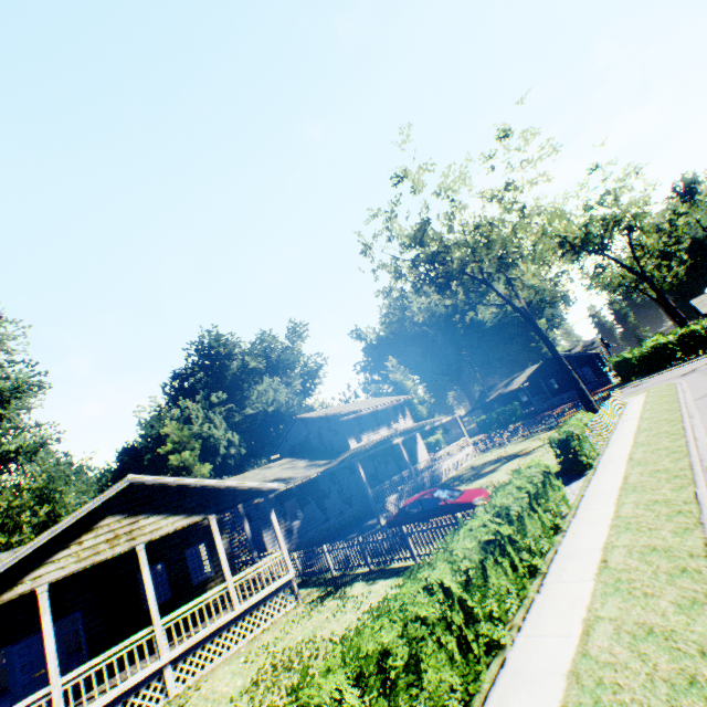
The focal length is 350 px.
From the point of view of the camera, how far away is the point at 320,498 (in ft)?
85.6

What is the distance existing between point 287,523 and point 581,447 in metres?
18.0

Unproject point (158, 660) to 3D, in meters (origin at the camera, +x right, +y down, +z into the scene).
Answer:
(-6.00, 9.44, 10.88)

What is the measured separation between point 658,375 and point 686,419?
2474cm

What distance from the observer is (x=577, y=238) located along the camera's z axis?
1935 inches

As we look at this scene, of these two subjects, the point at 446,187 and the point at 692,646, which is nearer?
the point at 692,646

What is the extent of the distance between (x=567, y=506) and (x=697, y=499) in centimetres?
331

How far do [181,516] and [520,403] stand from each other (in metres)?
57.1

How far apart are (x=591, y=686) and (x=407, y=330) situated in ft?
242

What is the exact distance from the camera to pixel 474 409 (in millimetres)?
64000

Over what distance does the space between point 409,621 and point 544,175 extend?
28.1m

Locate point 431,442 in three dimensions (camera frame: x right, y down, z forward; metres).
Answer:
(12.52, 14.30, 56.84)

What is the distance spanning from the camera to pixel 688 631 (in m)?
5.15

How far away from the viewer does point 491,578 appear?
7449 mm

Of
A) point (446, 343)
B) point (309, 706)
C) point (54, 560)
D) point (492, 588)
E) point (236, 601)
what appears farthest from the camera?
point (446, 343)

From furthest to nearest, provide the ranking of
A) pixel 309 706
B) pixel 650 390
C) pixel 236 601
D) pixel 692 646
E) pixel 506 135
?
pixel 650 390, pixel 506 135, pixel 236 601, pixel 692 646, pixel 309 706

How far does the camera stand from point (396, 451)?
34062 millimetres

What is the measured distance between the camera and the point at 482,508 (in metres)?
8.98

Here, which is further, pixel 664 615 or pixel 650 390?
pixel 650 390

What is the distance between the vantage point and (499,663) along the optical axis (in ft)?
20.2

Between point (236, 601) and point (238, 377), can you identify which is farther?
point (238, 377)

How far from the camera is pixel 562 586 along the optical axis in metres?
7.56

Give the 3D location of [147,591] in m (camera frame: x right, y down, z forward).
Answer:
(-6.67, 7.71, 11.45)
